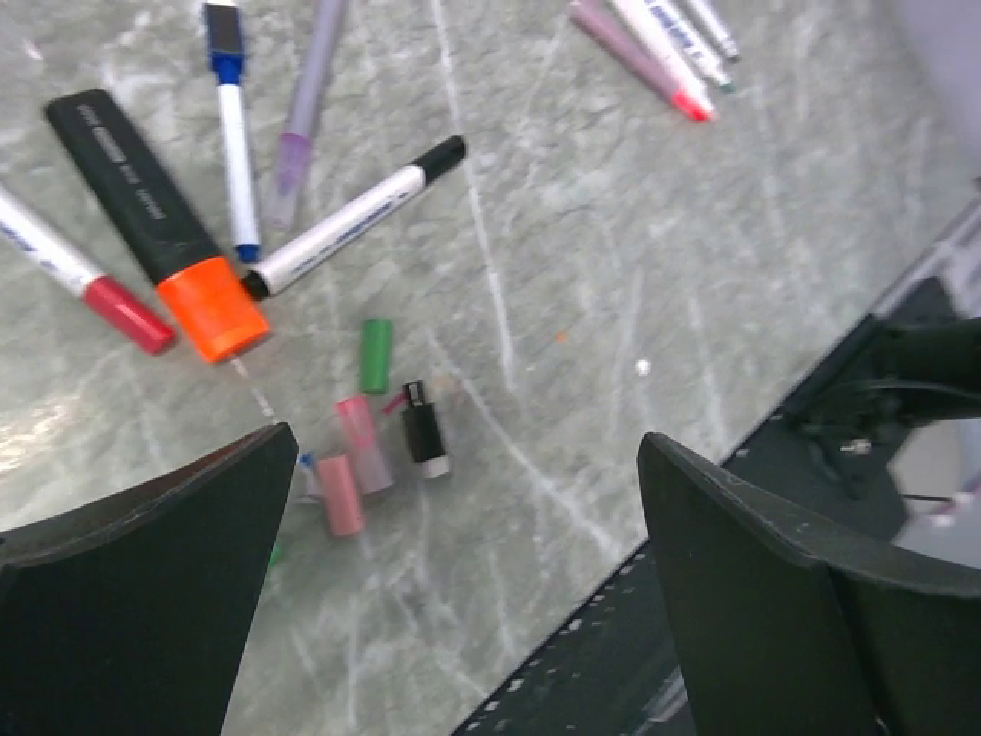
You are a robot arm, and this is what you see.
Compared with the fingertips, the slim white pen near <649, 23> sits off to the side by 3.8 inches to the right.
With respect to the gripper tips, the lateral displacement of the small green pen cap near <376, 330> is 1.6 inches to the left.
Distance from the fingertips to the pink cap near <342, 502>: 4.1 inches.
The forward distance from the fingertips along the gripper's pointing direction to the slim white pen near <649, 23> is 11.8 inches.
